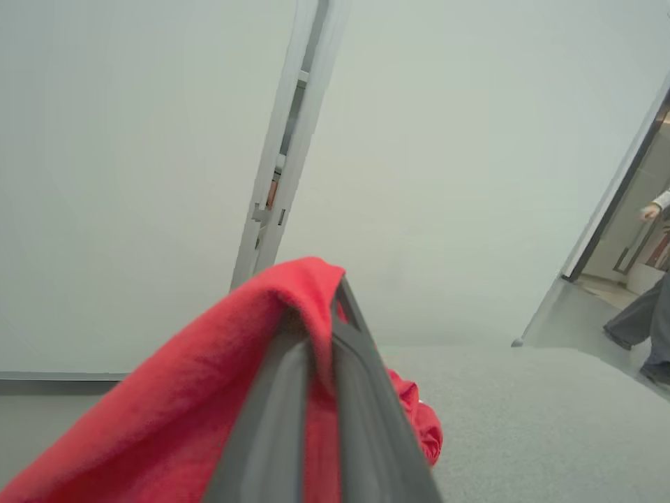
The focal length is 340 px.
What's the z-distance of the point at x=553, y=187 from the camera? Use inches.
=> 39.0 in
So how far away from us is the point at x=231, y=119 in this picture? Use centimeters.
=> 59.3 cm
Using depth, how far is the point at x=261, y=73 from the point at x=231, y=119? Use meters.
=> 0.094 m
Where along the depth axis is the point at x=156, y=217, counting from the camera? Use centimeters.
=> 60.6 cm
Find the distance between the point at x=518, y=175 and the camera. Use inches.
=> 36.0 in
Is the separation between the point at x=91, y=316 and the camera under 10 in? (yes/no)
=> No
